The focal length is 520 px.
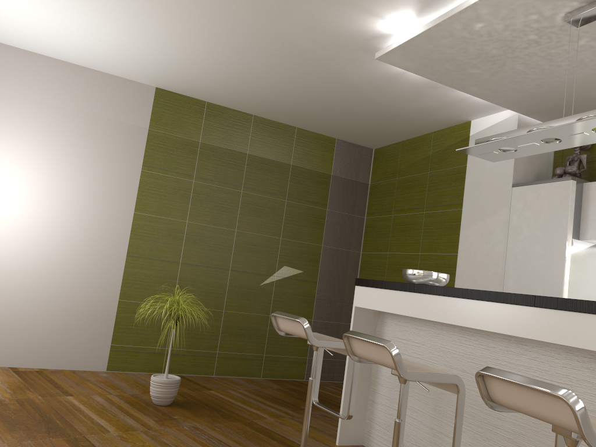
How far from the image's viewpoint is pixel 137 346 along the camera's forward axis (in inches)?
193

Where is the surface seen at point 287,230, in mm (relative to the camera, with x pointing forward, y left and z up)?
(5650, 112, -73)

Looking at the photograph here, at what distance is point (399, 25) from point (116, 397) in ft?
11.0

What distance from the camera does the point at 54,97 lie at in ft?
15.3

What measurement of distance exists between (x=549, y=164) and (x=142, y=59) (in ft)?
11.9

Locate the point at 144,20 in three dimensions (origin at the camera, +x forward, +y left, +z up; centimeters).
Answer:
(371, 110, 146)

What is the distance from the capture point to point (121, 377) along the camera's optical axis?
181 inches

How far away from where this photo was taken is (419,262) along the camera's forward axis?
16.8 ft

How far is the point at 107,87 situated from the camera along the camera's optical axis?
4.87 meters

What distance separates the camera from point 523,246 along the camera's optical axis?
13.3ft

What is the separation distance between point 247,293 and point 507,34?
3479 millimetres

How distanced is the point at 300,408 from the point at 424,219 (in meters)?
2.18

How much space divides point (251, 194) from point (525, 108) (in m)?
2.75

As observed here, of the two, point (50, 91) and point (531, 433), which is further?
point (50, 91)

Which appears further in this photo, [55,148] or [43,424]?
[55,148]

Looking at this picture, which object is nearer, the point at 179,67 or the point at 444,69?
the point at 444,69

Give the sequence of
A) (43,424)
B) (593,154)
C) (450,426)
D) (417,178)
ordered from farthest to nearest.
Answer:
(417,178)
(593,154)
(43,424)
(450,426)

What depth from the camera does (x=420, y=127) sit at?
5.19m

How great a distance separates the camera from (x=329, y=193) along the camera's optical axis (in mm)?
5905

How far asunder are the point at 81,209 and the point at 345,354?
114 inches

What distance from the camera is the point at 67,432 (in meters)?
3.02

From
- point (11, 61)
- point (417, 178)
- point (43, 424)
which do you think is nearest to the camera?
point (43, 424)

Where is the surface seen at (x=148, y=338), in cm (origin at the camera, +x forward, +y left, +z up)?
(494, 143, -110)
